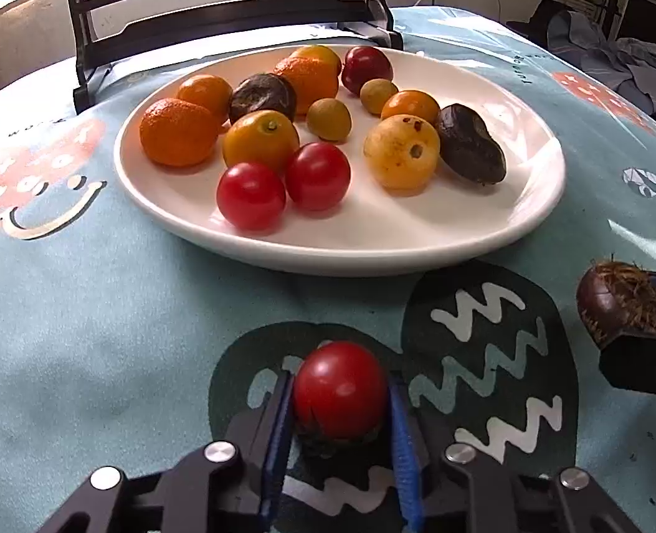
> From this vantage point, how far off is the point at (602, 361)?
8.8 centimeters
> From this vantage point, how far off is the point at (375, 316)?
14.5 centimeters
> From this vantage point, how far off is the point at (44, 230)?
17.4 centimeters
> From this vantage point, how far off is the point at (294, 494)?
10.3 centimeters
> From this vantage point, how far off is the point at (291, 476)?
10.7 centimeters
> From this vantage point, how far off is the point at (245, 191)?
15.0 centimeters
